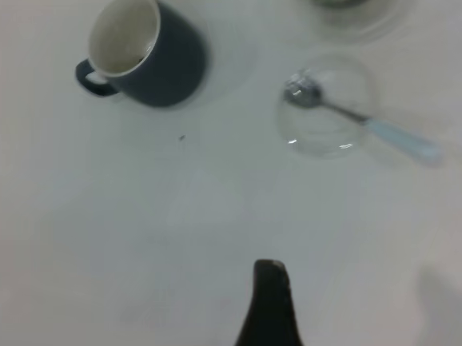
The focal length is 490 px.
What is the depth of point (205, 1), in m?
0.499
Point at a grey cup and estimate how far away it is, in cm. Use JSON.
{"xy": [150, 53], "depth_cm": 40.6}
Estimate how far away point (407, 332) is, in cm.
36.5
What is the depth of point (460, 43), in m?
0.379
